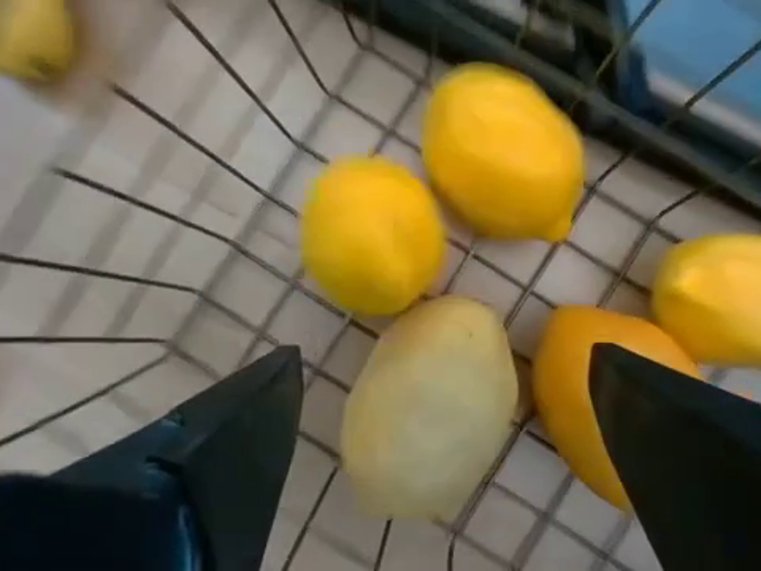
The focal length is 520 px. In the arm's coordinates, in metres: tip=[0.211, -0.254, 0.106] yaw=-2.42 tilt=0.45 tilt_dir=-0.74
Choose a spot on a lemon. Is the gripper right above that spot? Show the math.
Lemon: at (373, 245)
Spot straight below the gripper: (435, 358)
Gap right in the picture ≈ -0.019 m
Gap up in the picture ≈ 0.034 m
Picture right, in the arm's axes = (cos(yaw), sin(yaw)) = (cos(-2.42), sin(-2.42)) = (-0.751, -0.661)
Picture up, in the arm's axes = (-sin(yaw), cos(yaw)) = (0.661, -0.751)
Move = gap right × picture right + gap up × picture up = -0.019 × (-0.751, -0.661) + 0.034 × (0.661, -0.751) = (0.037, -0.013) m
New position = tip + move = (0.211, -0.254) + (0.037, -0.013) = (0.248, -0.267) m
Distance to move = √(0.037² + (-0.013)²) = 0.039 m
Lined up (within 0.02 m)? 0.039 ≥ 0.02, so no
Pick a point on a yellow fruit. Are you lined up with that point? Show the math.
Yellow fruit: at (500, 145)
Spot straight below the gripper: (435, 358)
Gap right in the picture ≈ 0.022 m
Gap up in the picture ≈ 0.070 m
Picture right, in the arm's axes = (cos(yaw), sin(yaw)) = (cos(-2.42), sin(-2.42)) = (-0.751, -0.661)
Picture up, in the arm's axes = (-sin(yaw), cos(yaw)) = (0.661, -0.751)
Move = gap right × picture right + gap up × picture up = 0.022 × (-0.751, -0.661) + 0.070 × (0.661, -0.751) = (0.030, -0.067) m
New position = tip + move = (0.211, -0.254) + (0.030, -0.067) = (0.241, -0.321) m
Distance to move = √(0.030² + (-0.067)²) = 0.073 m
Lined up (within 0.02 m)? 0.073 ≥ 0.02, so no
